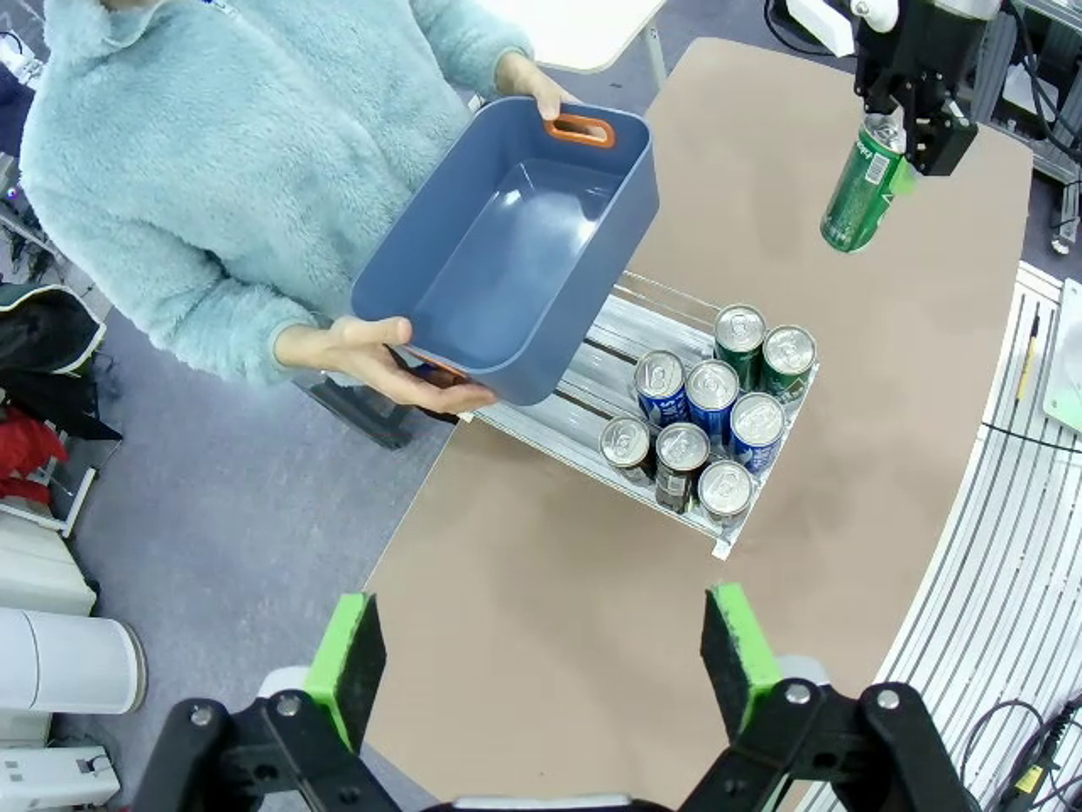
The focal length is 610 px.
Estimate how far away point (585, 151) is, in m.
0.59
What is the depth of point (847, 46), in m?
0.30
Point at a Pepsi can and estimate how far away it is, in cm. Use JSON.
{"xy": [660, 373], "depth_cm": 58.3}
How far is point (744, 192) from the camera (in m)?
0.77
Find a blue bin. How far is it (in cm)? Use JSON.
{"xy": [501, 263], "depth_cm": 61.2}
